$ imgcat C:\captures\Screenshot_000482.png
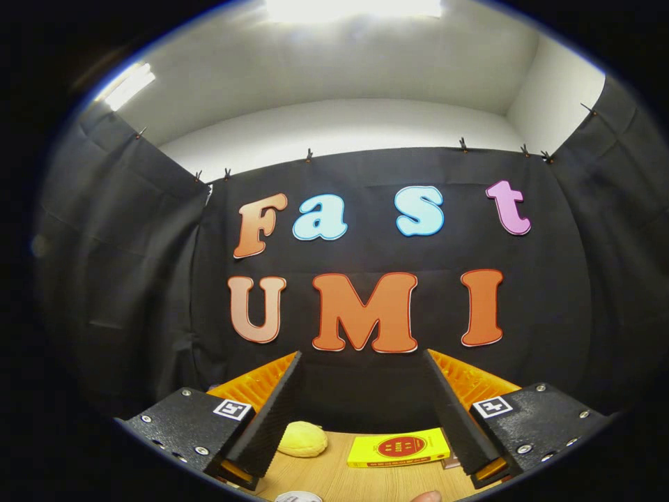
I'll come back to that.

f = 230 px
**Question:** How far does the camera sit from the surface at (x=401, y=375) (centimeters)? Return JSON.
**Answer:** {"answer_cm": 61.5}

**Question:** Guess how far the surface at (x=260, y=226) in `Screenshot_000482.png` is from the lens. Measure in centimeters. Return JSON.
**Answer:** {"answer_cm": 99.6}

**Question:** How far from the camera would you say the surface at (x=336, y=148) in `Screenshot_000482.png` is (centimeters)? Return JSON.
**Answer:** {"answer_cm": 154.5}

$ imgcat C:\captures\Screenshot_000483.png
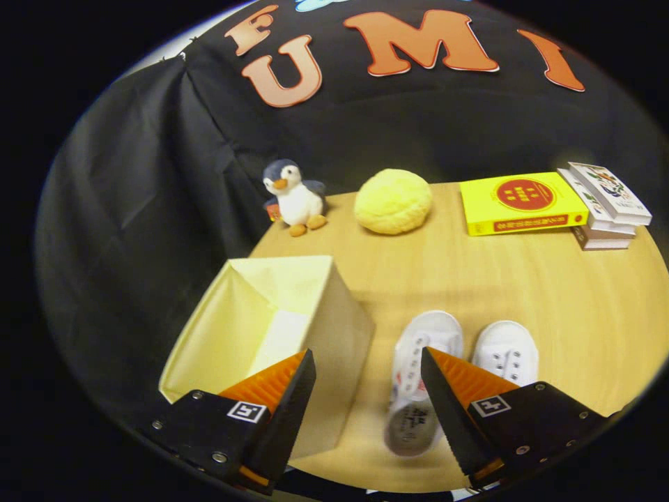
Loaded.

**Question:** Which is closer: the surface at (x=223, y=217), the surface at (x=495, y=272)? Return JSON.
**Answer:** {"answer": "surface at (x=495, y=272)"}

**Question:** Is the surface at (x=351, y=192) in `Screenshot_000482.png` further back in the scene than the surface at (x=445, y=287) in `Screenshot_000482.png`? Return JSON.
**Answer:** {"answer": true}

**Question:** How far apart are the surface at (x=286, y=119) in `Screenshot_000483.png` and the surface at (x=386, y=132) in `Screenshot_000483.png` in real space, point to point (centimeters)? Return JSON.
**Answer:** {"answer_cm": 35.0}

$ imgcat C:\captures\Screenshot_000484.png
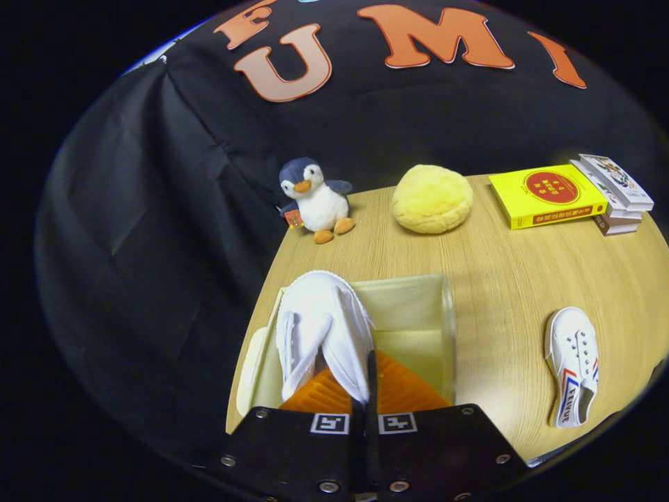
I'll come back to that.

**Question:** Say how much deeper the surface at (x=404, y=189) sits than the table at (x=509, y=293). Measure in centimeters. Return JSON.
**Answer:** {"answer_cm": 11.9}

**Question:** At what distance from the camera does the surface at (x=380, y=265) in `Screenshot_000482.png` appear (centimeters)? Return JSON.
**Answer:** {"answer_cm": 78.0}

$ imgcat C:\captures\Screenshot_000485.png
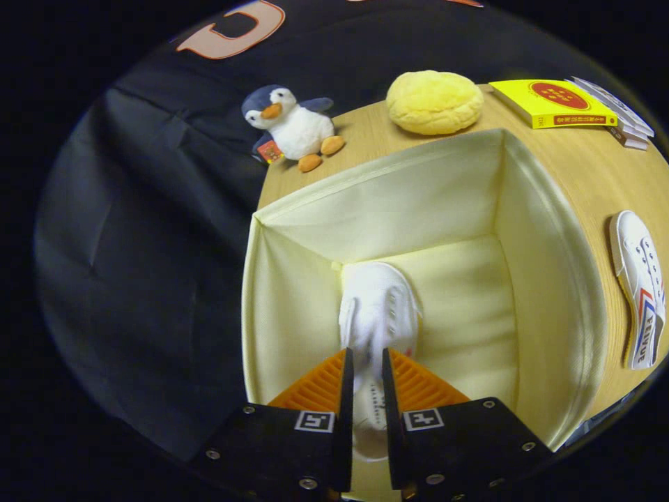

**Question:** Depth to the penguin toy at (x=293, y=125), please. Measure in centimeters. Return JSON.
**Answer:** {"answer_cm": 34.3}

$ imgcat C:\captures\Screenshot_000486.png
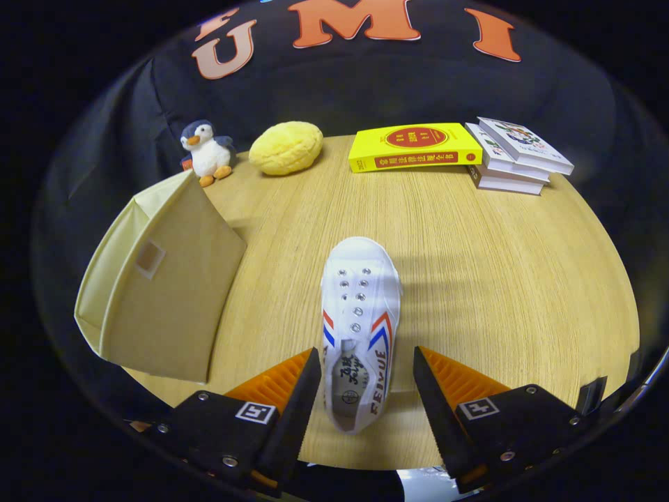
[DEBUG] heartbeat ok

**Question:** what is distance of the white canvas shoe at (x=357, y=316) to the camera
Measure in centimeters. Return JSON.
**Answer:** {"answer_cm": 19.0}

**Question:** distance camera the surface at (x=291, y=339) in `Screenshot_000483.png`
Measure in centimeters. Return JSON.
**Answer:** {"answer_cm": 35.8}

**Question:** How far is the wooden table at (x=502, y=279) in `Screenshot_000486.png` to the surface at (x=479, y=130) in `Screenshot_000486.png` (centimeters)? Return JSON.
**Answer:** {"answer_cm": 41.5}

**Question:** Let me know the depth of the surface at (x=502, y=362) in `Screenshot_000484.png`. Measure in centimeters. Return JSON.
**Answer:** {"answer_cm": 22.2}

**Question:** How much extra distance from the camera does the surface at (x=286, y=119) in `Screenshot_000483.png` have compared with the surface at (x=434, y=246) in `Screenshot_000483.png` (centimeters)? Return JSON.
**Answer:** {"answer_cm": 25.4}

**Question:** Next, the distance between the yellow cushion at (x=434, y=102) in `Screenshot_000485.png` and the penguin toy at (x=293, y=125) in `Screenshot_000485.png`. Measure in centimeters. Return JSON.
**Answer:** {"answer_cm": 23.7}

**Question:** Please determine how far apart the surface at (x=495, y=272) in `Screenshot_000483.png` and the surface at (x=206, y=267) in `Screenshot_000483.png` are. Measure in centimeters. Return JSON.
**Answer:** {"answer_cm": 99.6}

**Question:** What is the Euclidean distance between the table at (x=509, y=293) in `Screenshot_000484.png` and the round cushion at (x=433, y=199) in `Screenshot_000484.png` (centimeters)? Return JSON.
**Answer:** {"answer_cm": 22.9}

